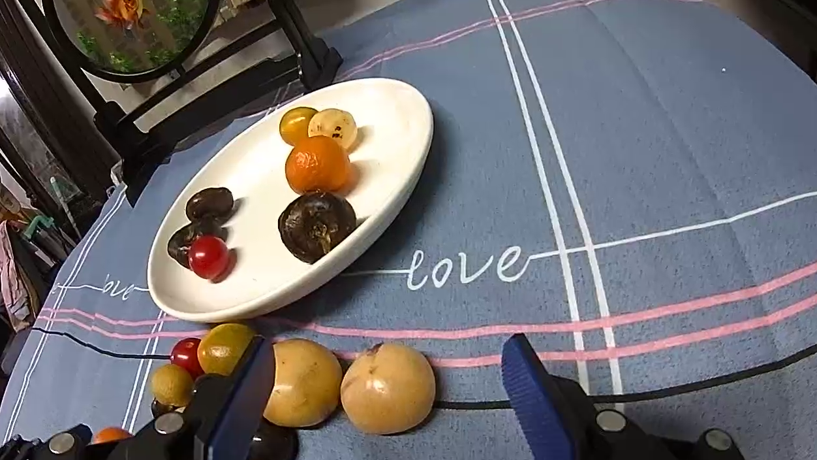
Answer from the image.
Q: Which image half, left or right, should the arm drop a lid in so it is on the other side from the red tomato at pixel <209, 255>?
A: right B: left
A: A
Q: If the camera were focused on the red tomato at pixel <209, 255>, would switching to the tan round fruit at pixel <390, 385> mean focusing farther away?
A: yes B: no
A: B
